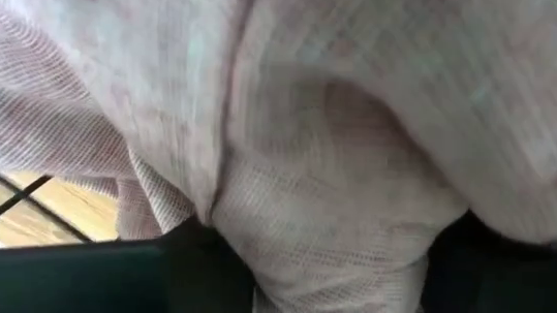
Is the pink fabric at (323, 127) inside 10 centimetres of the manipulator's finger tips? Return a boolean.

true

